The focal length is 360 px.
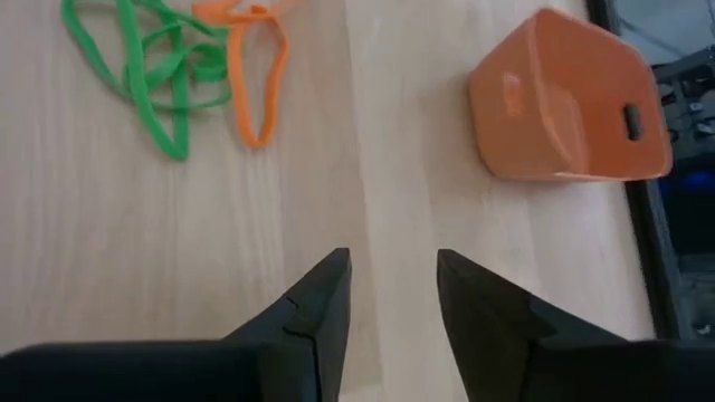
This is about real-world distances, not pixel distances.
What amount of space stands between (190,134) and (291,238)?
65 millimetres

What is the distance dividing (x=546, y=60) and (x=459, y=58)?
0.068 m

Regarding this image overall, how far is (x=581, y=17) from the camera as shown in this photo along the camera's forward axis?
37.4 cm

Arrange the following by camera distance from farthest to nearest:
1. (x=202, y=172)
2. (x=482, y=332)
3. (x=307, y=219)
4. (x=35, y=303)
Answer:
(x=307, y=219)
(x=202, y=172)
(x=35, y=303)
(x=482, y=332)

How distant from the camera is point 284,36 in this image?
0.616 ft

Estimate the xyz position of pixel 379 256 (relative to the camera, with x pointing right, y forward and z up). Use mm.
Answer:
(11, 197, -29)

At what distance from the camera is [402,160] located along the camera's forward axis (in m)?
0.218

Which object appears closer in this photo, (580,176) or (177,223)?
(177,223)

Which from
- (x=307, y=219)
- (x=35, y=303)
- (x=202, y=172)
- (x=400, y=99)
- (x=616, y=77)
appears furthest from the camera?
(x=616, y=77)

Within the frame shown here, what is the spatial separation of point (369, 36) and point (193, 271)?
0.552 ft

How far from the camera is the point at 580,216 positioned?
1.000ft

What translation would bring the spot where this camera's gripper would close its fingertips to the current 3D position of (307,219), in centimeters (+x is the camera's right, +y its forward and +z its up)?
(-3.6, 7.1, 1.0)

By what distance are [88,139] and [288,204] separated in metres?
0.084

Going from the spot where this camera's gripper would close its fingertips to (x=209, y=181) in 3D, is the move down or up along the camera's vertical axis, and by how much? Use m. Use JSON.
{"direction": "up", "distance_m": 0.028}

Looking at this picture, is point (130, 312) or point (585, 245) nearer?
point (130, 312)

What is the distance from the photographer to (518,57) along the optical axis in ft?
0.694

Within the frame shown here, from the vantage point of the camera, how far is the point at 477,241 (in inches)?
9.34

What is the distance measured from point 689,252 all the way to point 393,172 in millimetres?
2371

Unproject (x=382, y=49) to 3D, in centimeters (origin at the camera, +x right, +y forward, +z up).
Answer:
(1.5, 22.6, 9.6)

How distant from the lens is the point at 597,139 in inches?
12.07

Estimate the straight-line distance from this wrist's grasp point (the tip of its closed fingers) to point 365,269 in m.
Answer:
0.084

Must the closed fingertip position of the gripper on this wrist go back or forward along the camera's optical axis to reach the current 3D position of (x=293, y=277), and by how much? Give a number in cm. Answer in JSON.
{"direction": "forward", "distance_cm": 6.2}

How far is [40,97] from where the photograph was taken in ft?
0.442

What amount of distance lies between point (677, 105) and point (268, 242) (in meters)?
2.838

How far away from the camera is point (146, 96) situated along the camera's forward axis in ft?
0.457

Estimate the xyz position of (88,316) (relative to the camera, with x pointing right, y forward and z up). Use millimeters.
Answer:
(-98, 130, -41)

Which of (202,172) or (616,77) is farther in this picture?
(616,77)
